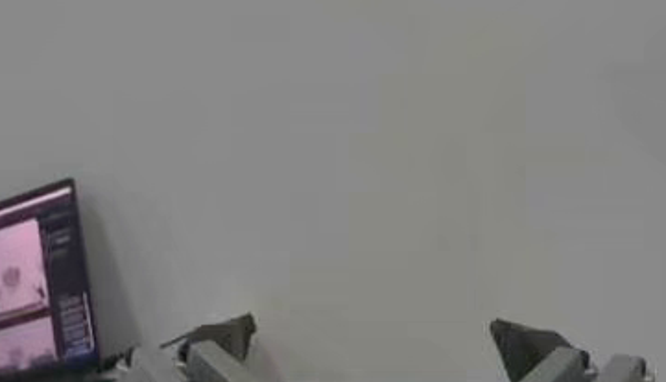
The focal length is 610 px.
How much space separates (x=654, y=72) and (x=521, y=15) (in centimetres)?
15.2

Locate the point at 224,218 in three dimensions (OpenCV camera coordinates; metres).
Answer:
(-0.135, 0.034, 0.762)

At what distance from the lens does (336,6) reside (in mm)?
699

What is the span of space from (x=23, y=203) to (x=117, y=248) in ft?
0.444

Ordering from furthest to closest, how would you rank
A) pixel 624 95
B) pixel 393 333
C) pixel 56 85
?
pixel 56 85
pixel 393 333
pixel 624 95

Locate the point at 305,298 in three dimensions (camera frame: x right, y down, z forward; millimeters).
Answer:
(-33, 130, 748)

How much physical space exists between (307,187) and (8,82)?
0.432m

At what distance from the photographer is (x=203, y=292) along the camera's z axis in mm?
778

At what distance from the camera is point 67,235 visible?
30.60 inches

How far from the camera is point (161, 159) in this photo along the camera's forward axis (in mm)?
774

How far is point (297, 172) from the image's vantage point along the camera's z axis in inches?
28.87

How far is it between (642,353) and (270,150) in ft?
1.594

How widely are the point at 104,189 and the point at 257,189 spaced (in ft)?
0.691

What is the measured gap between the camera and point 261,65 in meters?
0.729

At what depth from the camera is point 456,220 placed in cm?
69.6

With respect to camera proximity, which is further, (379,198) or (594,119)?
(379,198)

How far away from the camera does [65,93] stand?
2.610ft

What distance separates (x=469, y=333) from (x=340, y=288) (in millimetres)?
161

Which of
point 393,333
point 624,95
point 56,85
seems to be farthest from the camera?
point 56,85

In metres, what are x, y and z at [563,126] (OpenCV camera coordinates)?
(0.254, -0.071, 0.657)

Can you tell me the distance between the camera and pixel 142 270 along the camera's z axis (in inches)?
31.27

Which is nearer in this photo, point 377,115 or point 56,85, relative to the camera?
point 377,115

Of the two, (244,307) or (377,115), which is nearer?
(377,115)
